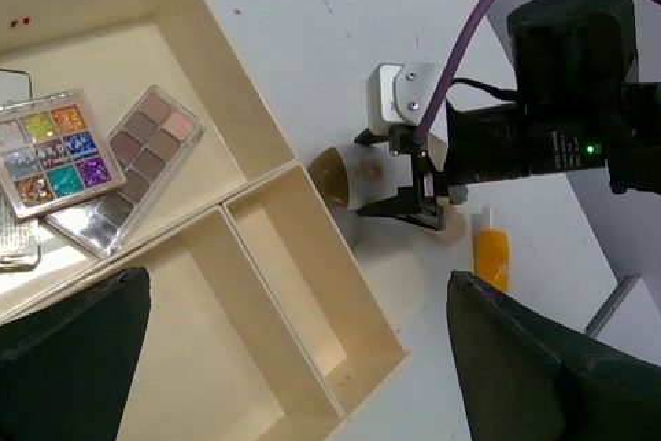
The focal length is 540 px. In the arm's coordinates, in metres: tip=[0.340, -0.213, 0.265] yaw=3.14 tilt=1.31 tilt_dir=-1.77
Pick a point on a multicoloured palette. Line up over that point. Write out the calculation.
Multicoloured palette: at (52, 162)
Where the gripper would land: (86, 359)
Offset right in the image: about -0.042 m
Offset up in the image: about 0.117 m
Image right, in the arm's axes = (cos(yaw), sin(yaw)) = (cos(3.14), sin(3.14)) = (-1.000, 0.002)
Image up, in the arm's axes = (-sin(yaw), cos(yaw)) = (-0.002, -1.000)
Move = offset right * image right + offset up * image up = -0.042 * (-1.000, 0.002) + 0.117 * (-0.002, -1.000) = (0.042, -0.117) m
New position = tip + move = (0.340, -0.213) + (0.042, -0.117) = (0.382, -0.330) m
Length of the move = sqrt(0.042^2 + (-0.117)^2) = 0.124 m
Lined up before the move (within 0.02 m)? 0.124 >= 0.02, so no
